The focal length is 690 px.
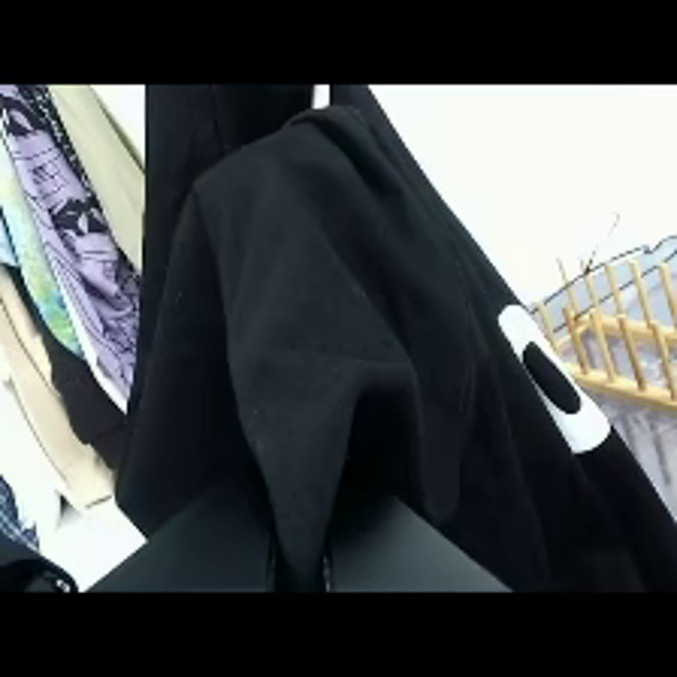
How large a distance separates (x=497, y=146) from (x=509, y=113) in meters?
0.05

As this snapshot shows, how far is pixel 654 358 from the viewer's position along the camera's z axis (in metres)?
0.80

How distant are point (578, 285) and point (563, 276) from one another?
62 millimetres

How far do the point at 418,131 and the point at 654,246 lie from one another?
42.1 centimetres

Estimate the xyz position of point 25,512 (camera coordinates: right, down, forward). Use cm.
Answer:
(-39.1, 20.0, 101.3)

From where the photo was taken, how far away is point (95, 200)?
95.0cm

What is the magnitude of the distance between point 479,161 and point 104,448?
2.333 ft

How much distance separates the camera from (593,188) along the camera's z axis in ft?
3.60

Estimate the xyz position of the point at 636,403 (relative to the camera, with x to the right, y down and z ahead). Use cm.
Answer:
(36.6, 3.0, 74.4)

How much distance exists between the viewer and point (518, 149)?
1065mm

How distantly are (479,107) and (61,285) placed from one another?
66.2cm

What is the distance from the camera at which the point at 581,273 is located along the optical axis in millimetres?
1092

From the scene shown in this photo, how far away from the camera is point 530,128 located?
1.06 metres

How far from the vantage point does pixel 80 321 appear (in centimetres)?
92.0

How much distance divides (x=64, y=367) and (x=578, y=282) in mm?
771

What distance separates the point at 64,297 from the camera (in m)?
0.93

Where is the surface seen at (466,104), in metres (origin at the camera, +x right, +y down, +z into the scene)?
(0.259, -0.406, 1.039)

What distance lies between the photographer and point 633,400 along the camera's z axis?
0.75 m
